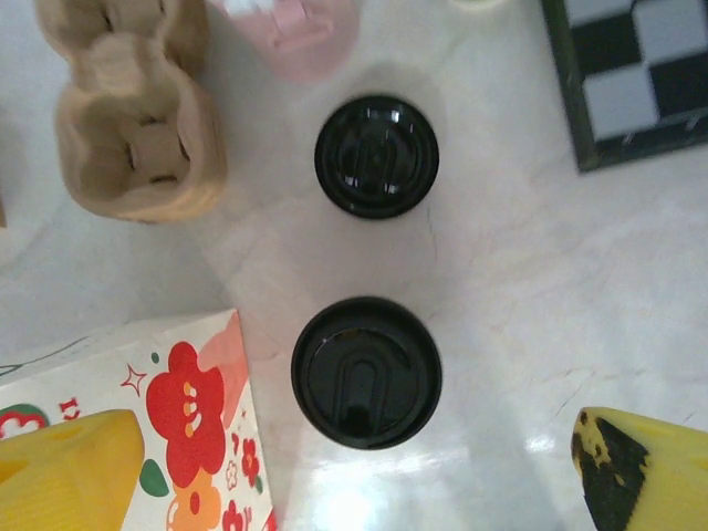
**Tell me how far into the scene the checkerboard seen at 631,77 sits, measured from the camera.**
Somewhere near 29.0 centimetres.

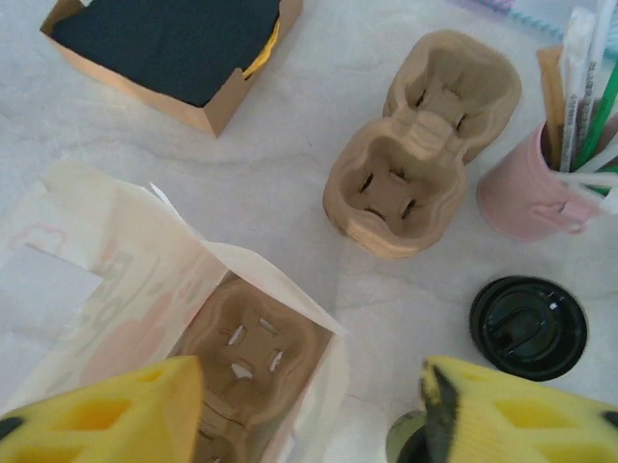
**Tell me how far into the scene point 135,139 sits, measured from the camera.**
Somewhere near 42.4 centimetres.

